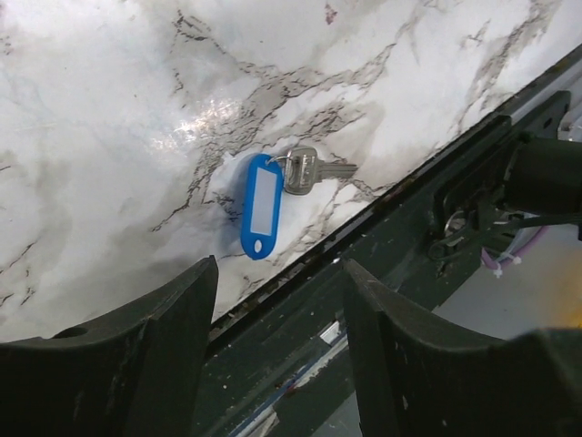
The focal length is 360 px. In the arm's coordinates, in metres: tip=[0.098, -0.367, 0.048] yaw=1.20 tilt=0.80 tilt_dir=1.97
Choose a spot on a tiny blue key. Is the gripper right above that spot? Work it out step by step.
Tiny blue key: at (261, 208)
Where the gripper would land: (256, 253)
Error right in the image ≈ 0.007 m
Error up in the image ≈ 0.018 m
Image right, in the arm's axes = (cos(yaw), sin(yaw)) = (cos(1.20), sin(1.20)) = (0.362, 0.932)
Image up, in the arm's axes = (-sin(yaw), cos(yaw)) = (-0.932, 0.362)
Move = error right × image right + error up × image up = 0.007 × (0.362, 0.932) + 0.018 × (-0.932, 0.362) = (-0.014, 0.013) m
New position = tip + move = (0.098, -0.367) + (-0.014, 0.013) = (0.084, -0.354) m
Distance to move = √((-0.014)² + 0.013²) = 0.019 m
Lined up (within 0.02 m)? 0.019 < 0.02, so yes
